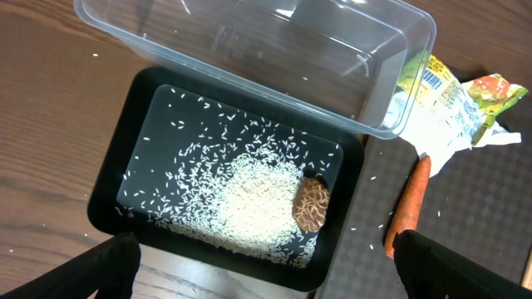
Input: Should the end effector go left or right so it's aligned with the orange carrot?
Output: right
Input: What forward distance along the tool axis separates the fingertips from the orange carrot? Give it in centimetres. Roughly is fine.
Output: 20
